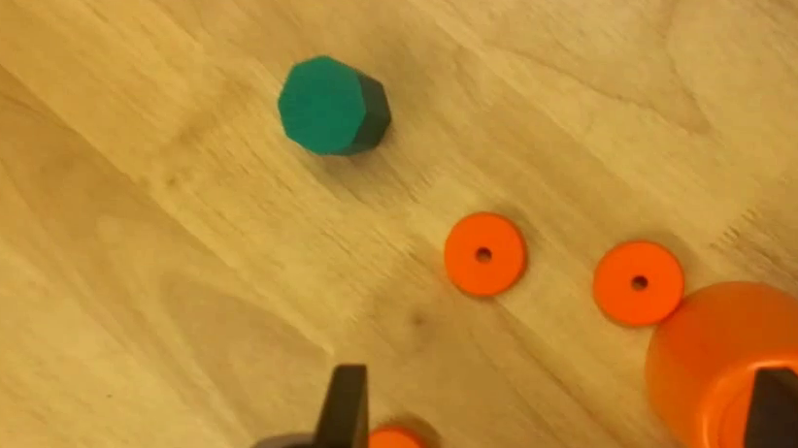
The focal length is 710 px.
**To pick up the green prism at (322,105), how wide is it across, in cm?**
4.8cm.

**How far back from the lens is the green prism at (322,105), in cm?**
29.2cm.

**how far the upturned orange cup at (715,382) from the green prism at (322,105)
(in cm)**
18.4cm.

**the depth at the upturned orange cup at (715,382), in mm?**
236mm.

